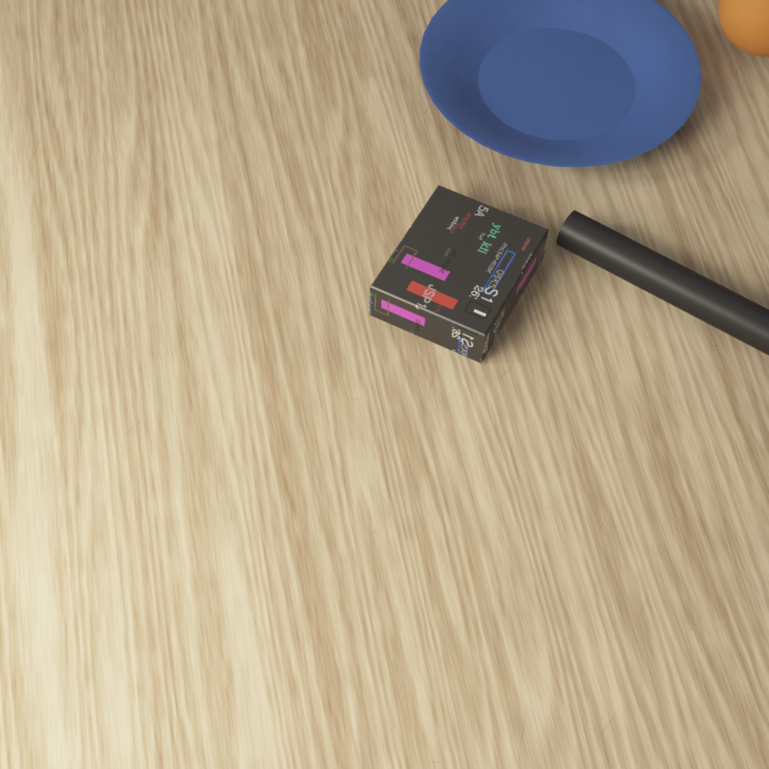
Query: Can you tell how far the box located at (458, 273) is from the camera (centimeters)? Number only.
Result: 85.4
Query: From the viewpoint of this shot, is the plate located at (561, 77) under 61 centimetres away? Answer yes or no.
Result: No.
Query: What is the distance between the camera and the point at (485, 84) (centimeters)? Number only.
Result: 97.9
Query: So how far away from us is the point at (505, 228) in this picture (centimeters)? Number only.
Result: 87.4
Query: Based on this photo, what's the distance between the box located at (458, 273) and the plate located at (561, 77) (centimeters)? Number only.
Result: 21.2
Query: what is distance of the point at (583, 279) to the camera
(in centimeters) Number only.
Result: 89.1
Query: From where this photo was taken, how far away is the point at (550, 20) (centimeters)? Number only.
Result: 101.3
